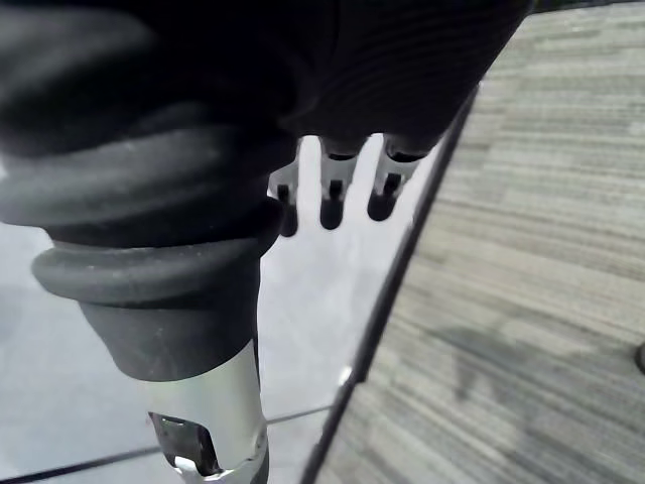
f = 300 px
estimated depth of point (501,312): 20.7 inches.
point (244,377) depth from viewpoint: 3.0 inches.
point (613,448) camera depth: 16.0 inches.
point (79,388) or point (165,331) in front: Point (165,331).
